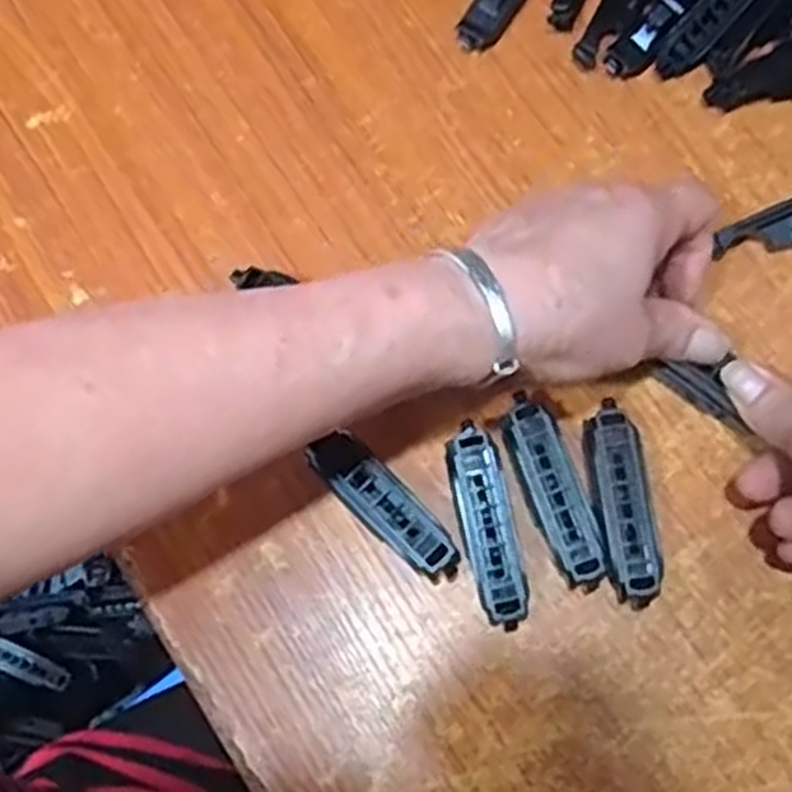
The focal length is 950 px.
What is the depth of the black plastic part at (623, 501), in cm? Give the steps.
Opposite edges: (606, 397), (643, 605)
Physical size ≈ 8.7 cm
Size in pixels = √((643 − 606)² + (605 − 397)²) = 211 px
Depth = focal length × physical size ÷ size in pixels = 950 × 8.7 ÷ 211 = 39.2 cm
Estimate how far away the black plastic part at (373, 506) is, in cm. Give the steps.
Opposite edges: (318, 439), (453, 574)
Physical size ≈ 7.8 cm
Size in pixels = √((453 − 318)² + (574 − 439)²) = 191 px
Depth = focal length × physical size ÷ size in pixels = 950 × 7.8 ÷ 191 = 38.8 cm
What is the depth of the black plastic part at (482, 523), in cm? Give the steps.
Opposite edges: (461, 427), (515, 626)
Physical size ≈ 8.3 cm
Size in pixels = √((515 − 461)² + (626 − 427)²) = 206 px
Depth = focal length × physical size ÷ size in pixels = 950 × 8.3 ÷ 206 = 38.3 cm
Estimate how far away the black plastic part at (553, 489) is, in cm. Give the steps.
Opposite edges: (515, 393), (594, 587)
Physical size ≈ 8.6 cm
Size in pixels = √((594 − 515)² + (587 − 393)²) = 209 px
Depth = focal length × physical size ÷ size in pixels = 950 × 8.6 ÷ 209 = 39.1 cm
